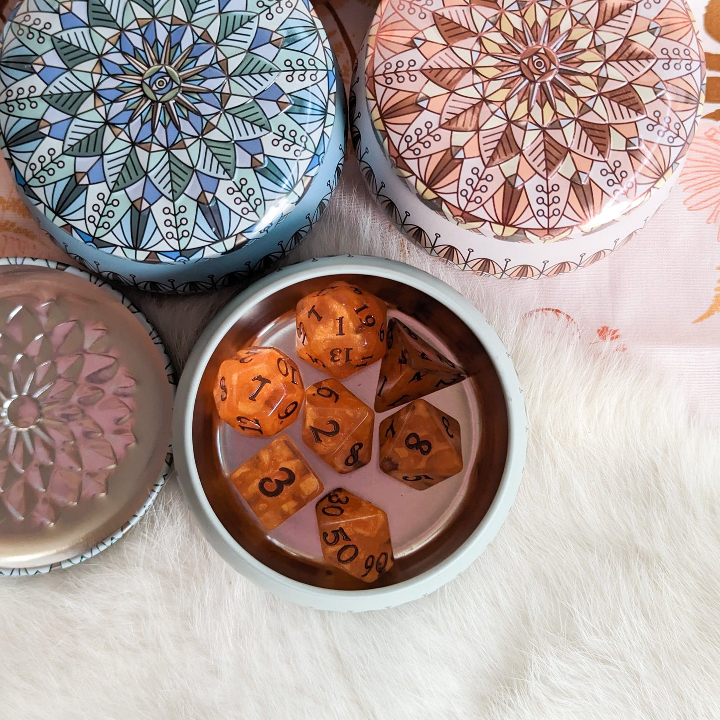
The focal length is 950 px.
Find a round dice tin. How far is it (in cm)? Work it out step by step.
Position in the image: (409, 512)
Opposite edges: (176, 448), (524, 434)
Size in pixels = sqrt((524 - 176)^2 + (448 - 434)^2) = 348 px
Real size: about 7.7 cm
Depth = focal length * real size / size in pixels = 950 * 7.7 / 348 = 21.0 cm
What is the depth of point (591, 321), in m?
0.234
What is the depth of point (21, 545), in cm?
21.8
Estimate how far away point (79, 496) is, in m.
0.219
